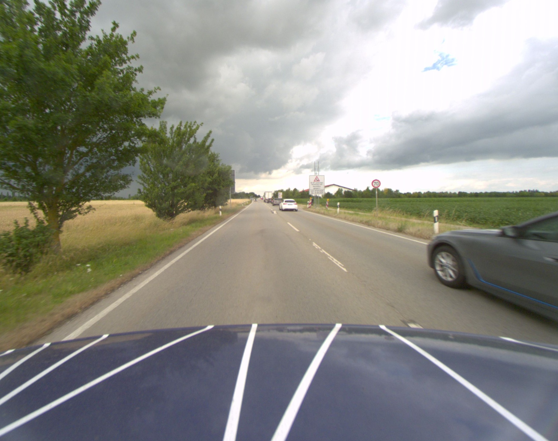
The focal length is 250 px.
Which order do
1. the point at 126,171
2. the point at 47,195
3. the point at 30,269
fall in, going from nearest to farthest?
the point at 30,269 < the point at 47,195 < the point at 126,171

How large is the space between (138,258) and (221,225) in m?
8.49

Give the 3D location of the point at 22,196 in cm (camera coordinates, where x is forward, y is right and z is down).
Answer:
(571, -655, -59)

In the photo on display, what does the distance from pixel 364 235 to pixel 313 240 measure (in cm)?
280

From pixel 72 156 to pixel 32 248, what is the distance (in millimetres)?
3213

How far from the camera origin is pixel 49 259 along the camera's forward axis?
519 centimetres

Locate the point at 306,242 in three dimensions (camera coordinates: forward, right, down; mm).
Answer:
(9274, 975, 779)

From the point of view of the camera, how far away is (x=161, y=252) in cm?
713

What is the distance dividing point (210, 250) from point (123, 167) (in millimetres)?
3940

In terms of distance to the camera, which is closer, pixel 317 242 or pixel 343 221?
pixel 317 242

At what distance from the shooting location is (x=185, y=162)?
43.8ft

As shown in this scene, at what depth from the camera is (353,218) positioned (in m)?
17.0

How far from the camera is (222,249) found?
26.7 ft

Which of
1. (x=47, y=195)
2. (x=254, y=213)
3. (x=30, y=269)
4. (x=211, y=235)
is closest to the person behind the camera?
(x=30, y=269)

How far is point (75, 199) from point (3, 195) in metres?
1.52

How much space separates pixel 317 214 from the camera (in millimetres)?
24796

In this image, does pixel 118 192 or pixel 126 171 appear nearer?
pixel 118 192

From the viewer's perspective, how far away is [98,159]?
22.0 feet

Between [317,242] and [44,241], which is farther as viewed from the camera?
[317,242]

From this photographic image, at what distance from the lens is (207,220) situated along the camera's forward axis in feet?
54.9

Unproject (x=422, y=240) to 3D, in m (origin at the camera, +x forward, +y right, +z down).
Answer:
(9.87, 5.28, 0.72)

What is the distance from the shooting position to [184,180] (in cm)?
1550

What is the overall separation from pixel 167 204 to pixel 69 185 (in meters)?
6.85
